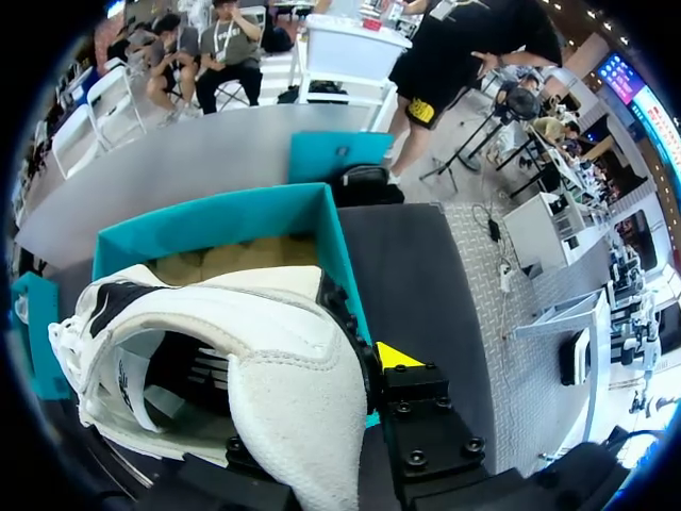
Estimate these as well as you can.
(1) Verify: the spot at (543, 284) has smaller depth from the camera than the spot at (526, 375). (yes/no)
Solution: No.
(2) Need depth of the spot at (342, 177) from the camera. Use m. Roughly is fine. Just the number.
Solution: 1.0
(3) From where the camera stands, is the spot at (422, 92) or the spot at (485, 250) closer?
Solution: spot at (422, 92)
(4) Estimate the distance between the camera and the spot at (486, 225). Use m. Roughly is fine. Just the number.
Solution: 1.7
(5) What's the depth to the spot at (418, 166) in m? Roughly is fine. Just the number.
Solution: 1.7
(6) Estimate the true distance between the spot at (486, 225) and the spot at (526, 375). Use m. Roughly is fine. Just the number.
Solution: 1.4
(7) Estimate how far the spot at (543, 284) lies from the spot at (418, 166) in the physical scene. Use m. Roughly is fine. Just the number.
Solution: 1.8
